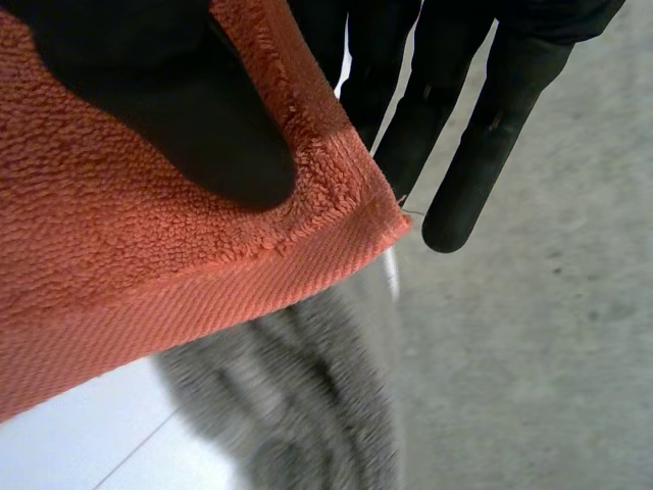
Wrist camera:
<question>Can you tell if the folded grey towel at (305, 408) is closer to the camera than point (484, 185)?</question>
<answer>No.</answer>
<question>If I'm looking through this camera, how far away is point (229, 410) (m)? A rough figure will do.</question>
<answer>Depth: 0.17 meters.</answer>
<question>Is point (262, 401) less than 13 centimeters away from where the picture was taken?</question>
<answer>No.</answer>
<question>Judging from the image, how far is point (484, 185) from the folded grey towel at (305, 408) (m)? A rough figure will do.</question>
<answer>~0.11 meters</answer>
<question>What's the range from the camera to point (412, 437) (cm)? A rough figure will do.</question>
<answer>I'd estimate 67 centimeters.</answer>
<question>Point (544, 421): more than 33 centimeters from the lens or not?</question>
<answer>Yes.</answer>
